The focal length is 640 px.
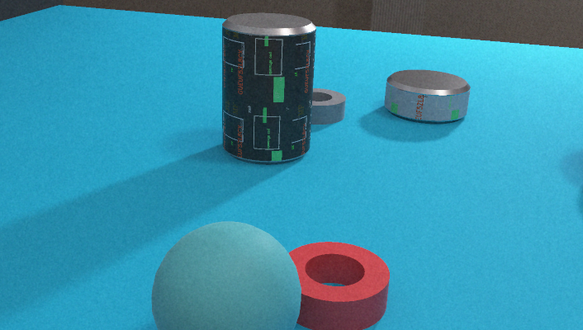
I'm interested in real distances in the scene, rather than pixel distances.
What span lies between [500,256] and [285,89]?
0.201 m

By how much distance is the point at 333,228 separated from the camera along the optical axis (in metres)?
0.423

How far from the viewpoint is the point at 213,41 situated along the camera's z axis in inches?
36.54

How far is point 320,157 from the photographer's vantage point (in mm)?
537

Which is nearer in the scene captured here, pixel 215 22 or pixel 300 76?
pixel 300 76

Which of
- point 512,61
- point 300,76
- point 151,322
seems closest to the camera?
point 151,322

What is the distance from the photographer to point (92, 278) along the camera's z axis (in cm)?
36.0

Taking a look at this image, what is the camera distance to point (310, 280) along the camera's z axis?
33.2cm

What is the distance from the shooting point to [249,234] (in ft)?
0.915

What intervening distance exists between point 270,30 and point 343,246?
0.188 m

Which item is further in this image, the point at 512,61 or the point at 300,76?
the point at 512,61

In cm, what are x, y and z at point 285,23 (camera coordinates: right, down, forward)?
(-0.5, -11.0, 49.5)

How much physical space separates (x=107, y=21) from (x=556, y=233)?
2.662 feet

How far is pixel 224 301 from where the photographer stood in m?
0.259

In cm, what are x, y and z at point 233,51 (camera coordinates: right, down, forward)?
(-4.4, -8.6, 48.8)

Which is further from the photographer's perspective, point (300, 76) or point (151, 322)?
point (300, 76)

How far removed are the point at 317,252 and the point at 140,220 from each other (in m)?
0.132

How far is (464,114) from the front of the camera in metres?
0.638

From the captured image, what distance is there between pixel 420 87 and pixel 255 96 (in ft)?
0.655

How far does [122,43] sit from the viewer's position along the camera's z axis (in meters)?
0.894

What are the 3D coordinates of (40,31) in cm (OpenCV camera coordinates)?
(-36.4, -19.4, 94.0)

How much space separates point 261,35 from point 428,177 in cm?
17.2

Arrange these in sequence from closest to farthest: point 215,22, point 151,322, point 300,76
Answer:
1. point 151,322
2. point 300,76
3. point 215,22
